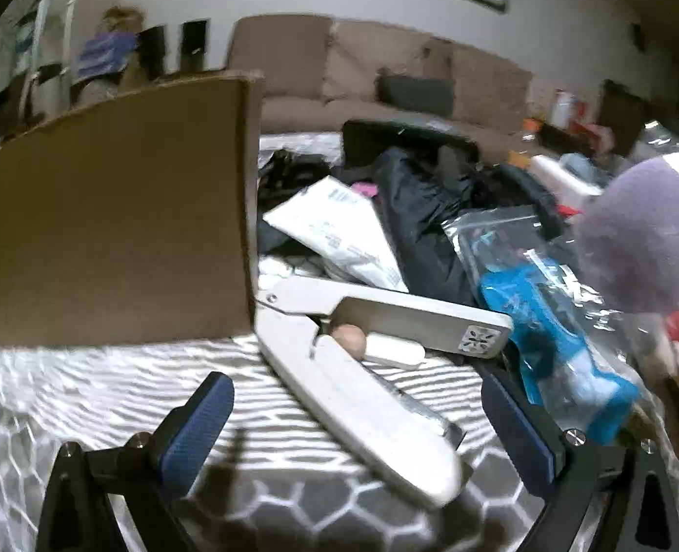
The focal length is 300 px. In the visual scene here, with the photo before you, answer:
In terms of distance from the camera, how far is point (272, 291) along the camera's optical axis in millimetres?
178

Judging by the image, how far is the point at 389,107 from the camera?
1.163 m

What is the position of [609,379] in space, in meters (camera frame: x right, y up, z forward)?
(0.219, -0.082, 0.160)

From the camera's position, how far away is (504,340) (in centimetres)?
16.6

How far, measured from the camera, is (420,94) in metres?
1.193

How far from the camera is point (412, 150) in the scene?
0.336 meters

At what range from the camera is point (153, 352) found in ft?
0.546

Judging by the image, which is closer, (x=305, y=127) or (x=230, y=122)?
(x=230, y=122)

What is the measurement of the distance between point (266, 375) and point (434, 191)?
18.6cm

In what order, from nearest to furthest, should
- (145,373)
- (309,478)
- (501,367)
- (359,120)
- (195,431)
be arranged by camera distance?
(195,431)
(309,478)
(145,373)
(501,367)
(359,120)

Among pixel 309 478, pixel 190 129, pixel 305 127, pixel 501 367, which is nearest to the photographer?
pixel 190 129

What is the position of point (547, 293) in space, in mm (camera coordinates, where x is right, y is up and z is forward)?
(161, -12, 194)

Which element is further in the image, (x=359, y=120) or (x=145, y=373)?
(x=359, y=120)

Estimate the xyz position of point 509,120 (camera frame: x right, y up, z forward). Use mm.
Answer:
(929, 888, 1335)

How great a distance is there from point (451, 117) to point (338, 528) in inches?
63.08

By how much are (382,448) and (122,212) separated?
16.0 centimetres

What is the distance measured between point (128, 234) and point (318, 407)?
4.97 inches

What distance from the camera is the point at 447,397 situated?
168mm

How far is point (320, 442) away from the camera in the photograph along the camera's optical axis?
0.140 meters

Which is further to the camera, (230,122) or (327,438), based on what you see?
(327,438)

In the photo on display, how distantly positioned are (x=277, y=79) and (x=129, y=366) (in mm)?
1569

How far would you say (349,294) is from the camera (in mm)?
176

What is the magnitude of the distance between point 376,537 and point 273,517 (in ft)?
0.162
